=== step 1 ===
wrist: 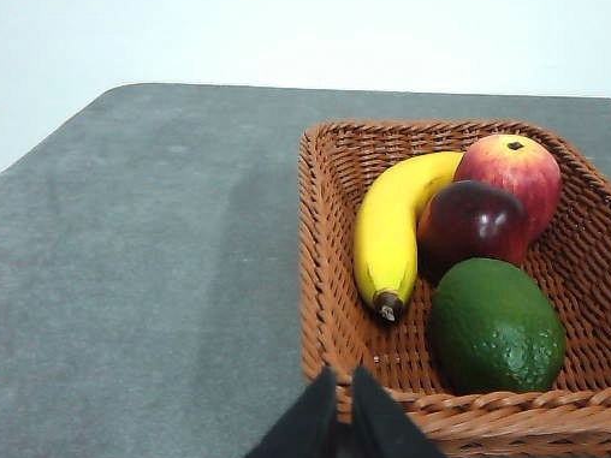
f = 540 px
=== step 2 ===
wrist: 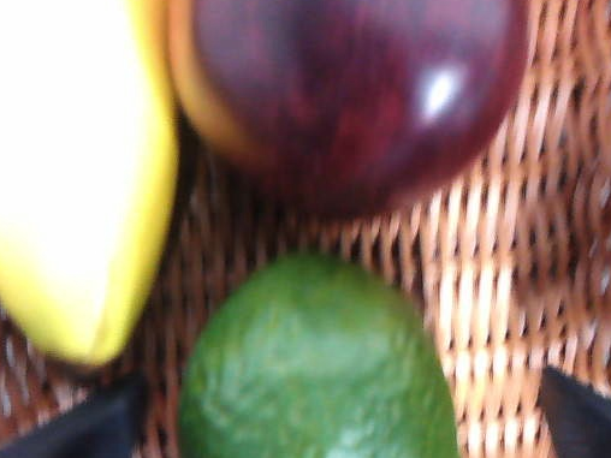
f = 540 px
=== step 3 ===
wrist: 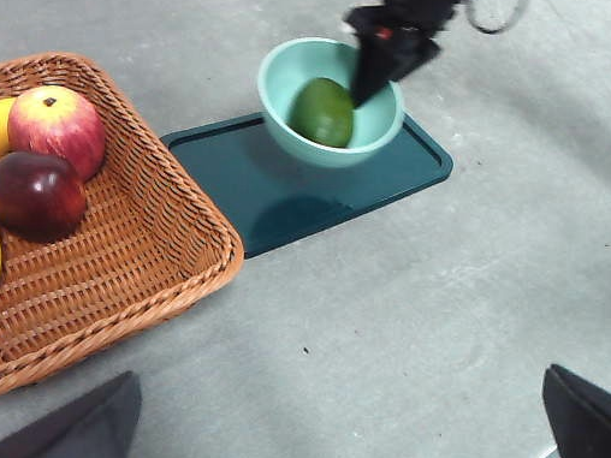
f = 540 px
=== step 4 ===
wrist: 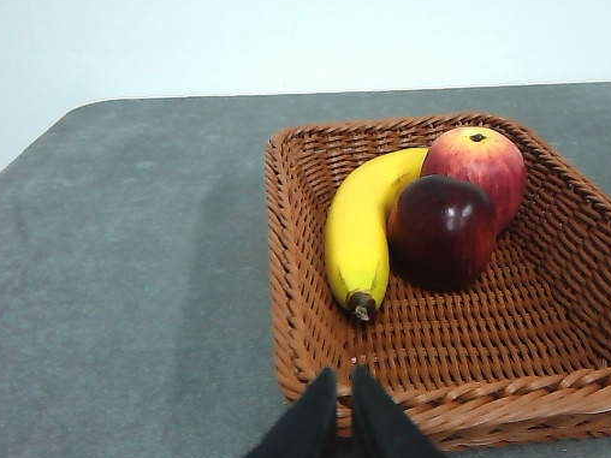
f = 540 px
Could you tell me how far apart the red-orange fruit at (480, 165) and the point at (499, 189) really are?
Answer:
About 1.9 centimetres.
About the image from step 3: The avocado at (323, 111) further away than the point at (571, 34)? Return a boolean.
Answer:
False
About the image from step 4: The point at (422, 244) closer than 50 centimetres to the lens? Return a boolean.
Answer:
True
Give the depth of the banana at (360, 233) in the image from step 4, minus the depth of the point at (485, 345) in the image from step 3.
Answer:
-11.7 centimetres.
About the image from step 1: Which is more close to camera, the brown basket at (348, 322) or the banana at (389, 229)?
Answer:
The brown basket.
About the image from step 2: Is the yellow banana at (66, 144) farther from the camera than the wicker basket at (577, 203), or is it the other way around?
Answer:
The wicker basket.
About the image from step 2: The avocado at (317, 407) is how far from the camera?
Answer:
About 9.5 centimetres.
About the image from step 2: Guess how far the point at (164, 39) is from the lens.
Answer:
About 10.9 centimetres.
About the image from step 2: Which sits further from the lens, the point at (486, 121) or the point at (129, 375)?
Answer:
The point at (129, 375).
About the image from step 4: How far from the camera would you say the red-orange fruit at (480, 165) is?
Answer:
About 33.1 centimetres.
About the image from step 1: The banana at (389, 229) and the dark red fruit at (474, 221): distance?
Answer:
About 4.8 centimetres.
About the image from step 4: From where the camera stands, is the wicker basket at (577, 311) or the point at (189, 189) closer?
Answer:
The wicker basket at (577, 311).
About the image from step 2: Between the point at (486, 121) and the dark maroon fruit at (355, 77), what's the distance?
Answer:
About 2.5 centimetres.
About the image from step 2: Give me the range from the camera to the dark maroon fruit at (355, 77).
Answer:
About 8.2 centimetres.
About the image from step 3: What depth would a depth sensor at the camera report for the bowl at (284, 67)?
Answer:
About 49.4 centimetres.
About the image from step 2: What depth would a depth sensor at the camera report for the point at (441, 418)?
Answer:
About 10.5 centimetres.
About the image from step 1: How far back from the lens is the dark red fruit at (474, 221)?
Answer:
About 29.0 centimetres.
